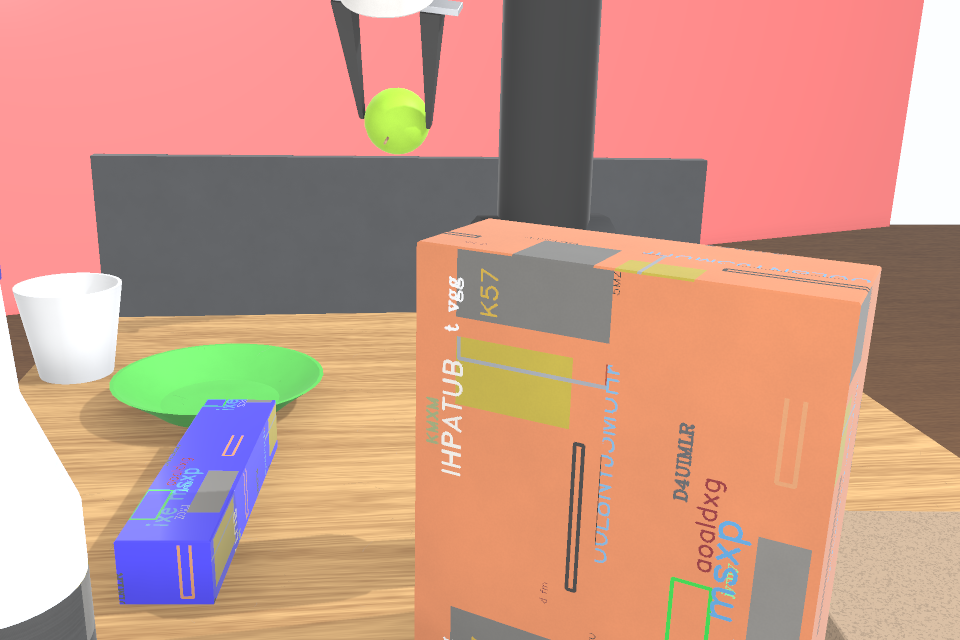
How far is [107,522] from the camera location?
0.56m

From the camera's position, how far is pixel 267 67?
358.9cm

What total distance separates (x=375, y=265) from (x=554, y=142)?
0.72m

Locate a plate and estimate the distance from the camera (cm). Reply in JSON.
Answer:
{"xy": [214, 378], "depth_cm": 78.9}

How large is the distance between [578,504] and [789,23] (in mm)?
4923

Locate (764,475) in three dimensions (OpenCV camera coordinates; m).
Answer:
(0.102, 0.056, 0.333)

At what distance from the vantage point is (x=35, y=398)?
0.75 m

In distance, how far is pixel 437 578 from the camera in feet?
1.37

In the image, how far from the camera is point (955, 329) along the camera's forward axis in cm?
351.7

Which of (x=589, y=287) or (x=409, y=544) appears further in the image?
(x=409, y=544)

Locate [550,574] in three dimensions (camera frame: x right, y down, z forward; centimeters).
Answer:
(2.9, 10.6, 38.8)

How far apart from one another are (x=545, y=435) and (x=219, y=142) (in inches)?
135.58

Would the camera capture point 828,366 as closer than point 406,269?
Yes

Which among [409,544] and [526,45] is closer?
[526,45]

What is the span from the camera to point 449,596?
417 mm

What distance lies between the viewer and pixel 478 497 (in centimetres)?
39.6

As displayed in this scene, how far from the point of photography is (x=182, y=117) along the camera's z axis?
349.0 cm

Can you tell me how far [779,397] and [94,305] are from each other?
0.61 metres
